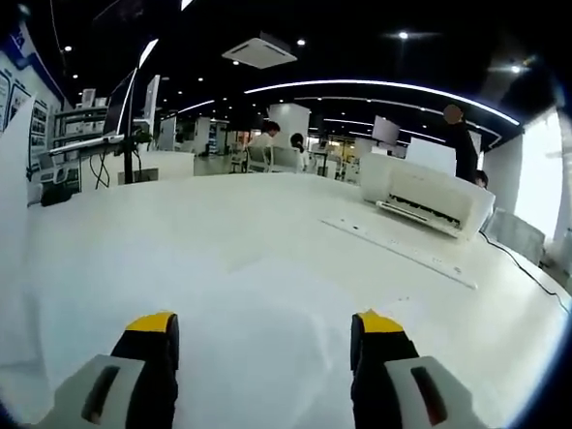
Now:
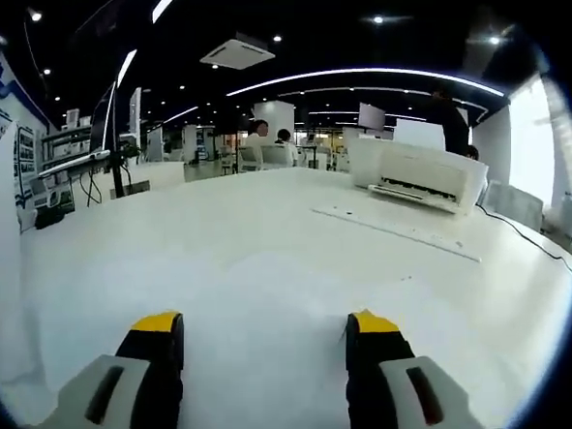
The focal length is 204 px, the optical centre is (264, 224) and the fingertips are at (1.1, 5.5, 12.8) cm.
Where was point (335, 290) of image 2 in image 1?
[335, 302]
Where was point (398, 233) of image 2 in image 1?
[400, 253]
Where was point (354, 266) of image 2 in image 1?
[356, 281]
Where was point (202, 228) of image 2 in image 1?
[211, 226]
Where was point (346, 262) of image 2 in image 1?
[348, 277]
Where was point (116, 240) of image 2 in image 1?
[124, 229]
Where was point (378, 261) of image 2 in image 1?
[379, 279]
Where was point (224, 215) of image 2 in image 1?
[233, 215]
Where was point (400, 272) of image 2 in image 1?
[398, 292]
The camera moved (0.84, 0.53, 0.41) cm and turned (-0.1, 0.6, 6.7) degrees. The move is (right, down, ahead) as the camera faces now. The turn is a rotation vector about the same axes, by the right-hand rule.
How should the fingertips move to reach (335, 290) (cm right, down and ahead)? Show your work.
Same point in image 1: (335, 302)
Lens distortion: small
Without the rotation = (335, 302) rotated by (0.1, -0.6, -6.7) degrees = (341, 293)
Disparity in x = 341 - 335 = 6 px, too small to triangulate
Estimated depth ≈ 14.8 cm
Right of the camera ≈ 5.6 cm
Down from the camera ≈ 5.1 cm
Offset = (right, down, depth) - fingertips = (5.6, 5.1, 14.8) - (1.1, 5.5, 12.8) = (4.5, -0.4, 2.0) cm
Between the fingers? no
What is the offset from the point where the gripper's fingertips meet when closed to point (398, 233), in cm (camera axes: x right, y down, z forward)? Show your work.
Same point in image 1: (400, 253)
Lens distortion: too large to triangulate
Estimated depth ≈ 24.5 cm
Right of the camera ≈ 19.1 cm
Down from the camera ≈ 1.3 cm
Offset = (right, down, depth) - fingertips = (19.1, 1.3, 24.5) - (1.1, 5.5, 12.8) = (18.0, -4.2, 11.7) cm
Between the fingers? no
